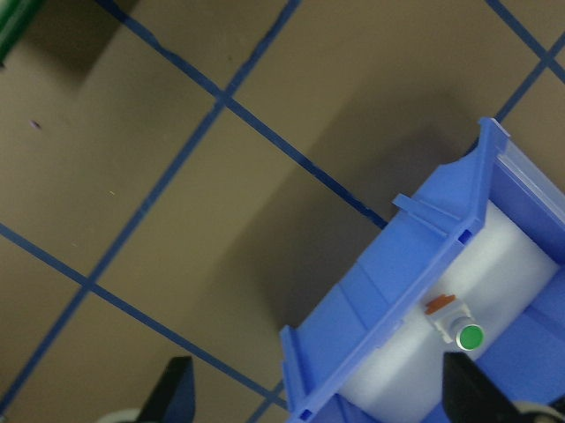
distance the blue bin seen at x=387, y=305 and the spot seen at x=462, y=333
In inches, please.
5.8 inches.
Work out how far the spot at x=3, y=115 is from the camera's viewpoint. In inches, please.
15.3 inches.
distance from camera to the spot seen at x=462, y=333 (inches)?
16.4 inches.
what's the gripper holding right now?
nothing that i can see
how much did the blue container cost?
i can't tell its price from a photo.
The blue bin seen at x=387, y=305: more than 31 inches from the lens or not?
No.
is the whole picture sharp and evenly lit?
no, it's a bit soft and grainy, with dim, shadowy patches on the floor.
